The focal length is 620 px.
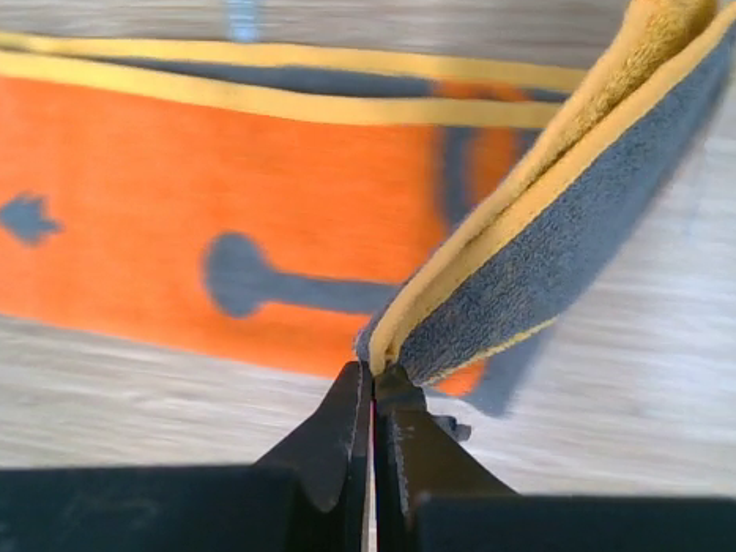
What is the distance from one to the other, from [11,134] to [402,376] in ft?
0.803

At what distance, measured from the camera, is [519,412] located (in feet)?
0.842

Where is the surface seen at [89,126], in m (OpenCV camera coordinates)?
(-0.122, -0.065, 0.274)

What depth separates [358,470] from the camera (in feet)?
0.274

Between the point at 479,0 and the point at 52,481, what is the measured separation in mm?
229

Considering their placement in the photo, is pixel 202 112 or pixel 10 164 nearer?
pixel 202 112

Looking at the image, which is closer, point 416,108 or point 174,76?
point 416,108

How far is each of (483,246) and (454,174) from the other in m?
0.087

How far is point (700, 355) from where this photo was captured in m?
0.233

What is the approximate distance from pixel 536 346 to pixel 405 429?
161 mm

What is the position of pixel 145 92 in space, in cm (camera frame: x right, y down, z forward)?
(-9.3, -7.7, 26.4)

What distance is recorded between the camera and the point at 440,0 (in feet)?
0.754

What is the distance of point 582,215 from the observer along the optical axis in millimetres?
170

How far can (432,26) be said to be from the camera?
23.2cm

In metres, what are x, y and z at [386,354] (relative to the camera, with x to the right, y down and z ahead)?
(0.005, 0.018, 0.144)

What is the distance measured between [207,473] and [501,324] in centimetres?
14.2

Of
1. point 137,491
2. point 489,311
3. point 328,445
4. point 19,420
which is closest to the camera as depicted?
point 137,491

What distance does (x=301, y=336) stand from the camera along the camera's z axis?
0.887 ft

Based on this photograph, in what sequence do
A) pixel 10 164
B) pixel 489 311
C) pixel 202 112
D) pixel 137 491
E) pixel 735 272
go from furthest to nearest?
pixel 10 164 → pixel 202 112 → pixel 735 272 → pixel 489 311 → pixel 137 491

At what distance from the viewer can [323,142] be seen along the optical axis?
250 millimetres

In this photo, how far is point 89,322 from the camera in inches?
11.76

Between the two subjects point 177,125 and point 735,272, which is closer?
point 735,272

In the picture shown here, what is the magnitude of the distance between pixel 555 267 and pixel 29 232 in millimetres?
247
